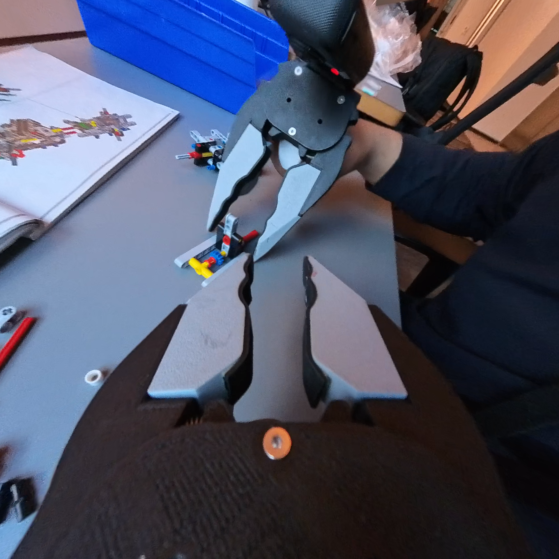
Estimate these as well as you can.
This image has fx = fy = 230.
Can you see whether the spot at pixel (31, 267) or the spot at pixel (83, 230) is farther from the camera?
A. the spot at pixel (83, 230) B. the spot at pixel (31, 267)
-> A
Of the spot at pixel (521, 297) and the spot at pixel (415, 125), which sits deeper in the scene?
A. the spot at pixel (521, 297) B. the spot at pixel (415, 125)
-> B
Give an estimate of the distance between the spot at pixel (521, 297) and the spot at pixel (261, 364).
A. 2 inches B. 4 inches C. 1 inch D. 9 inches
-> D
Tell me the distance between the camera and the spot at pixel (261, 364).
A. 1 inch B. 7 inches C. 4 inches D. 2 inches
-> B
How distant is the spot at pixel (429, 72) from the spot at pixel (83, 230)?
A. 46 inches B. 79 inches
-> A
how far away is the spot at pixel (429, 72) from the camera in this shot
A. 33 inches B. 23 inches
-> A
What's the depth to the spot at pixel (490, 42)?
A. 727 inches B. 451 inches C. 173 inches D. 280 inches
-> C
